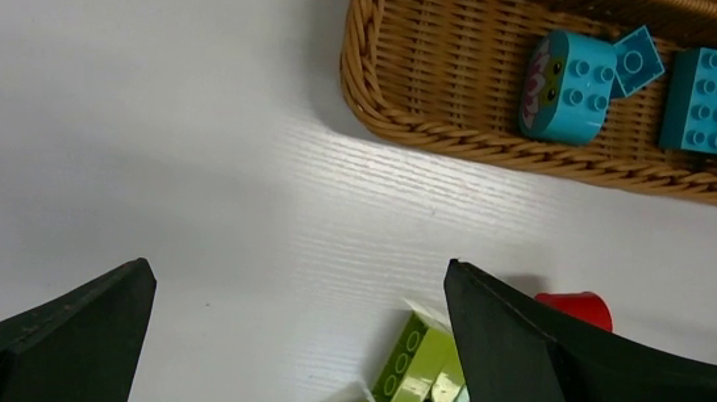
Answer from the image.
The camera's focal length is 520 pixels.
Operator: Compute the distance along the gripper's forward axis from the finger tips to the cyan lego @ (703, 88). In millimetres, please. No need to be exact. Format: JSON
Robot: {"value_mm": 177}
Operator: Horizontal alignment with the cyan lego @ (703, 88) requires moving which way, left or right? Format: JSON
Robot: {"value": "right"}
